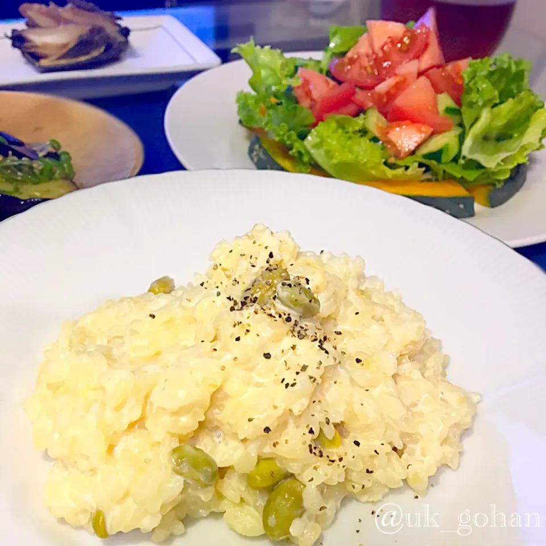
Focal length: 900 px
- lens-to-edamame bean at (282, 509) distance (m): 0.24
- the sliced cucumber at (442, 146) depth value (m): 0.38
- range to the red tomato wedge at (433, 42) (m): 0.41
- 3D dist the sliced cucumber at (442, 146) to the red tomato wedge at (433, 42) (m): 0.06
